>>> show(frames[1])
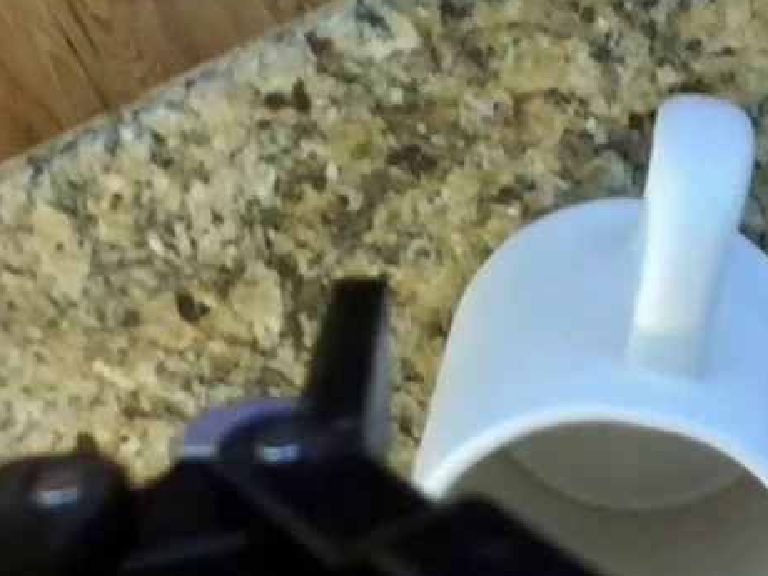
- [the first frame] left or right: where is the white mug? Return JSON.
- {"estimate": "right"}
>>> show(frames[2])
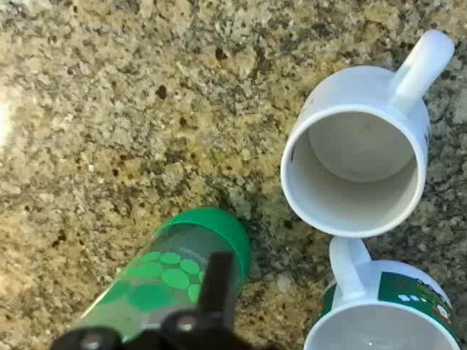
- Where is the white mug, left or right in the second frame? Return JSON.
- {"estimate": "right"}
